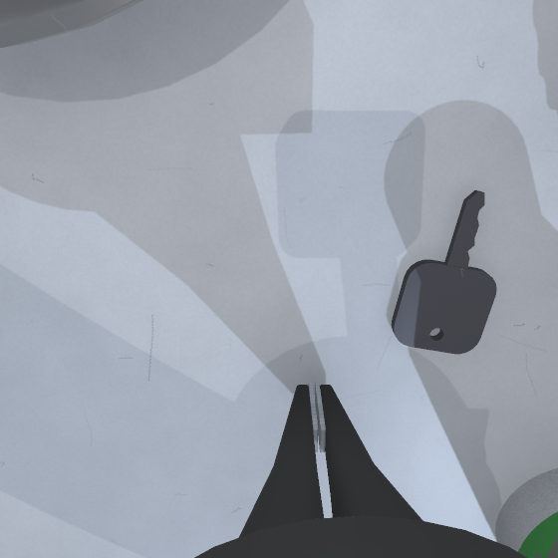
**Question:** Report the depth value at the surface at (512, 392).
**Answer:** approximately 15.7 cm

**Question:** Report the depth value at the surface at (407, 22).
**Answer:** approximately 12.2 cm

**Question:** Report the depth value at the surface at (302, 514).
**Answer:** approximately 9.2 cm

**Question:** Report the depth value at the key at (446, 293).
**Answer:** approximately 14.2 cm

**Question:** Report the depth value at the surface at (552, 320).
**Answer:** approximately 14.9 cm

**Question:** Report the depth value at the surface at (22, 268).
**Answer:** approximately 14.1 cm

